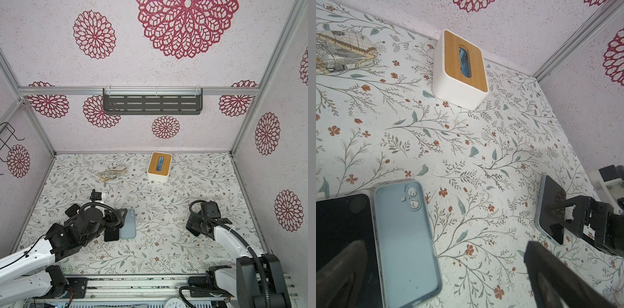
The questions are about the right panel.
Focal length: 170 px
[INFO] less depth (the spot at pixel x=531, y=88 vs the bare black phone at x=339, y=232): The bare black phone at x=339, y=232.
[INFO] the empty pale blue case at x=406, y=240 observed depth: 23 cm.
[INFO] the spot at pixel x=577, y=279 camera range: 7 cm.
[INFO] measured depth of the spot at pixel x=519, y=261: 33 cm.
